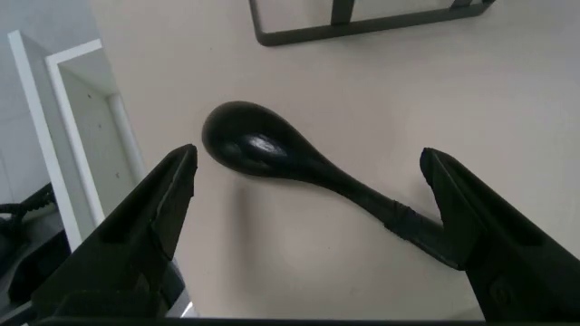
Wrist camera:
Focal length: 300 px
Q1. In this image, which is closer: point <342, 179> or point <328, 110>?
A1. Point <342, 179>.

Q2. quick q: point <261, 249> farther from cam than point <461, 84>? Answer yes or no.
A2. No.

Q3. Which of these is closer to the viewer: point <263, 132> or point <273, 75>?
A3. Point <263, 132>.

